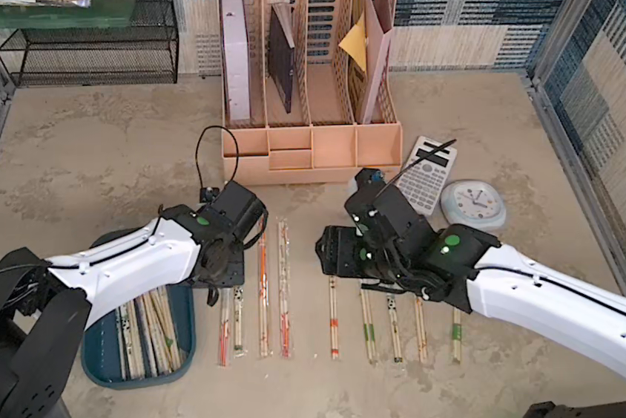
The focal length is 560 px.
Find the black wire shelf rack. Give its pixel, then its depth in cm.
(147, 53), 122.2 cm
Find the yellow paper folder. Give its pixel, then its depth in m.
(353, 43), 0.918 m
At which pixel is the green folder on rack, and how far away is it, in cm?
(107, 10), 103.6 cm
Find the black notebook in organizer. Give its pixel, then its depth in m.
(279, 30), 1.069 m
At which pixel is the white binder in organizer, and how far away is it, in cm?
(234, 24), 103.9 cm
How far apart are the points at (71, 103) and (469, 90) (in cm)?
86.0
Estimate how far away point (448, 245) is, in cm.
60.2
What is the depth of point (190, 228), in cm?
65.1
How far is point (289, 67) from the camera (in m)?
1.06
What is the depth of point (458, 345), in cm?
87.0
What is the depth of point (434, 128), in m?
1.15
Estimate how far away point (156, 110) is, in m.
1.19
